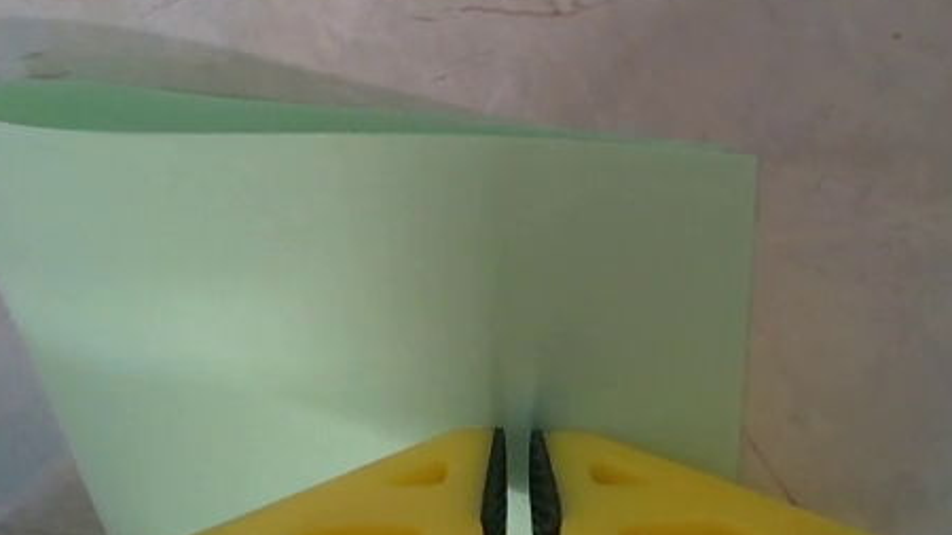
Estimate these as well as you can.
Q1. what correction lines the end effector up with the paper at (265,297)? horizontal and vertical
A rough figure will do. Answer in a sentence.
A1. Aligning the claw with the paper at (265,297) in the end effector's frame takes 0.03 m to the left and 0.02 m up.

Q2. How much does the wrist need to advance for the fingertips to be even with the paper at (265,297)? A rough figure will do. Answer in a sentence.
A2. Projected onto the approach axis, the distance from the fingertips to the paper at (265,297) comes to 0.01 m.

